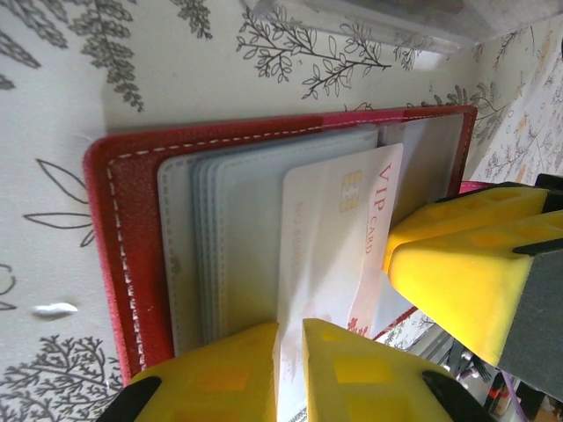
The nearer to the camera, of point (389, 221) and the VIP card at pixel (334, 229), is the VIP card at pixel (334, 229).
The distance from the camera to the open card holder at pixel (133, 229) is 6.4 cm.
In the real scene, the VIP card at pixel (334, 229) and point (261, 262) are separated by 2.7 cm, point to point.
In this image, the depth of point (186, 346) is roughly 7.9 cm.
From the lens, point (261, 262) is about 8.1 cm away.
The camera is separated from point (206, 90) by 7.0 cm.
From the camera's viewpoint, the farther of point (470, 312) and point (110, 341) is point (470, 312).
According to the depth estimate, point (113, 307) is 6.9 cm from the camera.
